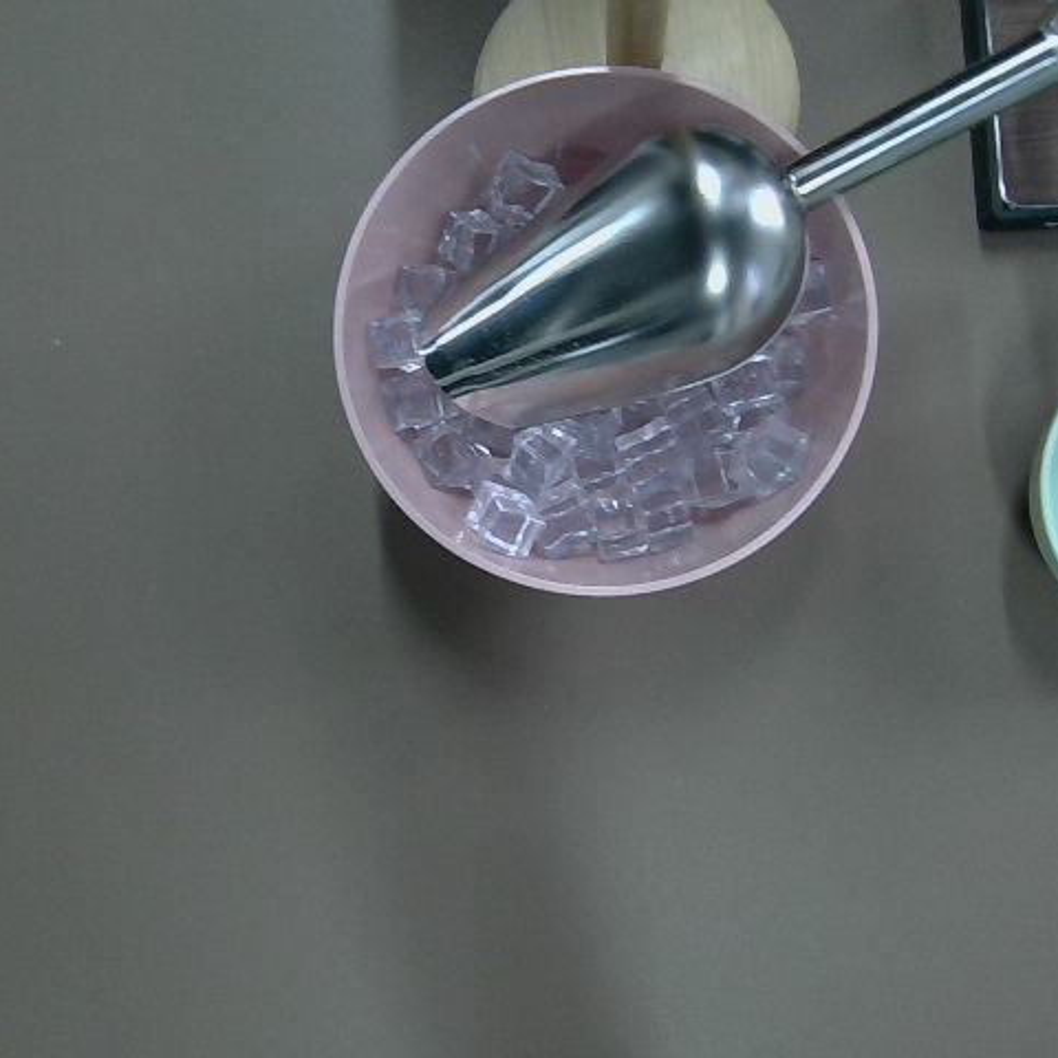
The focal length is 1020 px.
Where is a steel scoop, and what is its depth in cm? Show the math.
Position in the image: (649, 281)
Opposite edges: (698, 128), (797, 289)
Size in pixels = sqrt((797 - 698)^2 + (289 - 128)^2) = 189 px
True size: about 6.7 cm
Depth = focal length * true size / size in pixels = 1020 * 6.7 / 189 = 36.2 cm
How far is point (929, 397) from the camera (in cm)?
45.5
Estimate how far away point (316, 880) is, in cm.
45.9
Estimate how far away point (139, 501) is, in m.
0.481
